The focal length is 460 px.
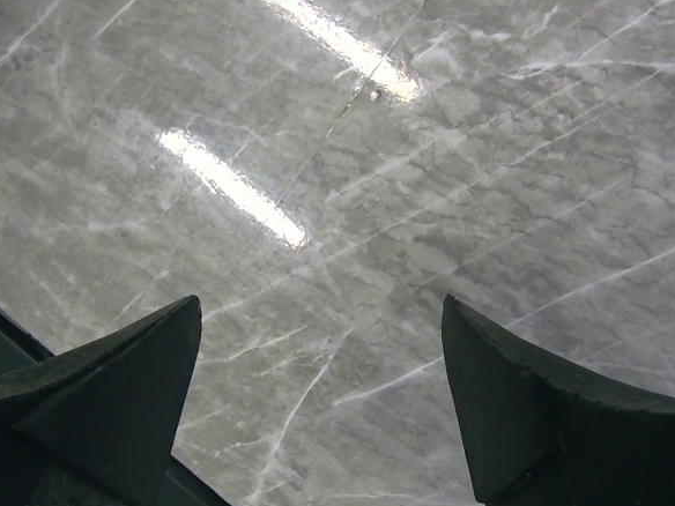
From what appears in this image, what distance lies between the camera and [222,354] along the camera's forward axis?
27.5cm

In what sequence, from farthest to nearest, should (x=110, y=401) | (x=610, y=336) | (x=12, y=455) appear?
1. (x=610, y=336)
2. (x=110, y=401)
3. (x=12, y=455)

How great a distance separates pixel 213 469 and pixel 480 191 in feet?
0.778

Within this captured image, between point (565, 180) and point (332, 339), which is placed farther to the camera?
point (332, 339)

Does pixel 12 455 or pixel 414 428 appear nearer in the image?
pixel 12 455

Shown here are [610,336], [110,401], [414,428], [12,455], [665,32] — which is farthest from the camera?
[414,428]

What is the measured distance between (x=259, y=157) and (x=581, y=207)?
0.554ft

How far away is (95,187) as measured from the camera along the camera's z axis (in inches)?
10.75

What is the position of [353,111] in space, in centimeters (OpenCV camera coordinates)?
(0.8, -7.4, 23.7)

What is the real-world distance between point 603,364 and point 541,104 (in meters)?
0.137

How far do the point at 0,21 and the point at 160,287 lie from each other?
184mm

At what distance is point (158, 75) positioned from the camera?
25.3 cm

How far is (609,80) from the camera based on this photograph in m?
0.213

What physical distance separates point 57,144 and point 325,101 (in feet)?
0.552

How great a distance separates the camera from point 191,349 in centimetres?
13.8

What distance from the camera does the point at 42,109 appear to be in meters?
0.271

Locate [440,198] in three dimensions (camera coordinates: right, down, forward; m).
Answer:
(0.054, -0.028, 0.236)

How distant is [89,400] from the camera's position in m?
0.083

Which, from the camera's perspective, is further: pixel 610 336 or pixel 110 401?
pixel 610 336

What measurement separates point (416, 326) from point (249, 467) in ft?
0.466

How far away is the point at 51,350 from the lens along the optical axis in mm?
300

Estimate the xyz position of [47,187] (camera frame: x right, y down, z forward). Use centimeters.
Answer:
(-18.0, -4.1, 27.9)

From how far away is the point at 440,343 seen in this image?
9.81 inches
